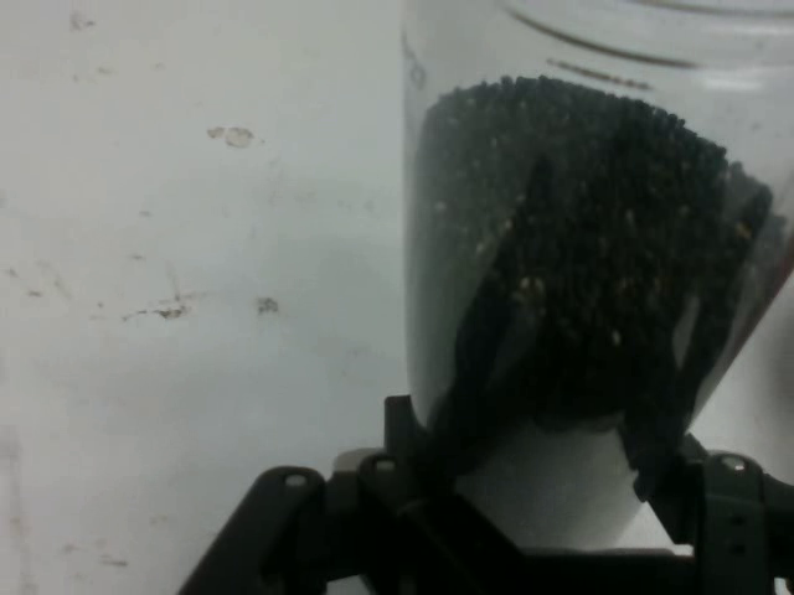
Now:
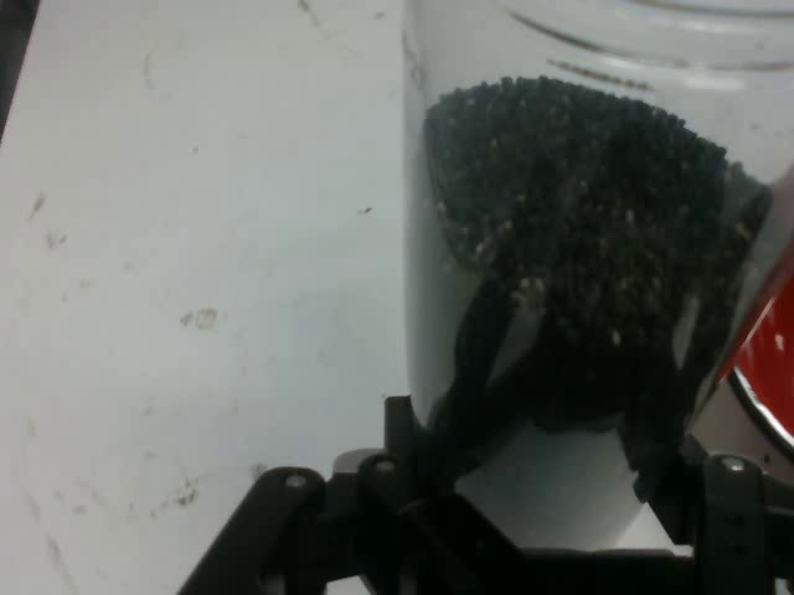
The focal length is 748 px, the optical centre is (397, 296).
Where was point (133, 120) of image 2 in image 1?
out of view
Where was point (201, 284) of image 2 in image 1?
[242, 103]
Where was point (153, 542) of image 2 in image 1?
[116, 351]
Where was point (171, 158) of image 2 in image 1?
out of view
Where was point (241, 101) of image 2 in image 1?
out of view
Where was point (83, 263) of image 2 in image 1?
[109, 51]
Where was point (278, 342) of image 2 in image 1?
[319, 181]
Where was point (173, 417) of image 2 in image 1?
[175, 227]
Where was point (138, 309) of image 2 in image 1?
[161, 110]
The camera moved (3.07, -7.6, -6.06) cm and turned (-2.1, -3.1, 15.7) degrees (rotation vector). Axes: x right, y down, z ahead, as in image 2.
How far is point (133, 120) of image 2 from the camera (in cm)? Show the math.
Match in image 1: out of view, so can't triangulate
Estimated depth ≈ 49.9 cm
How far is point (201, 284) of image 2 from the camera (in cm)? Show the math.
Match in image 1: (242, 103)
Lens distortion: small
With the camera's turn undone = (242, 103) rotated by (2.1, 3.1, -15.7) degrees = (232, 120)
Parallax in y = 120 − 284 = -164 px
Pixels from centre = 120 − 296 = -176 px
Depth = (focal length × move down − pixels from centre × move ahead) / parallax = (748 × (-7.6) − (-176) × (-6.06)) / (-164) = (-5684.8 − 1066.56) / (-164) = -6751.36 / (-164) = 41.2 cm
